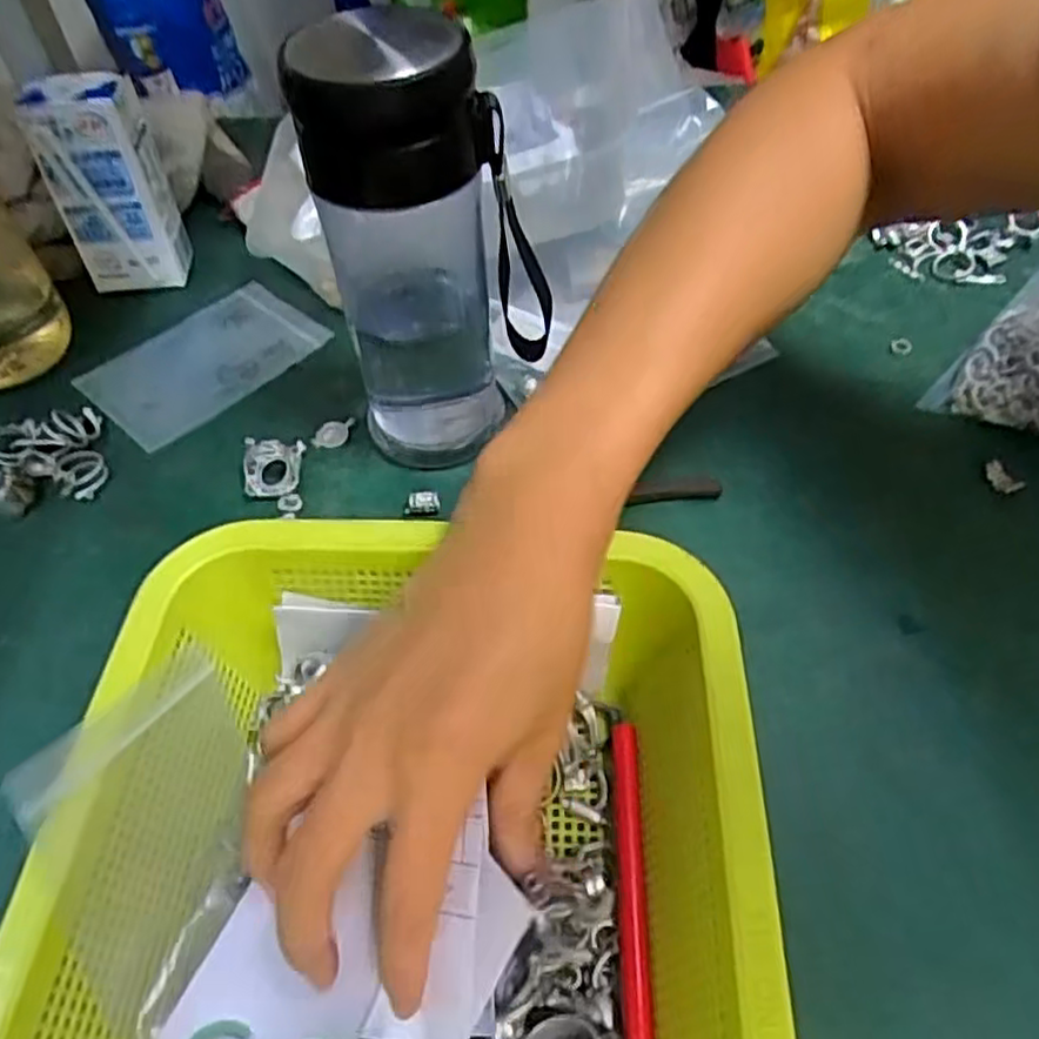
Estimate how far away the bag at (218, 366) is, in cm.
45.8
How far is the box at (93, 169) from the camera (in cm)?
46.6
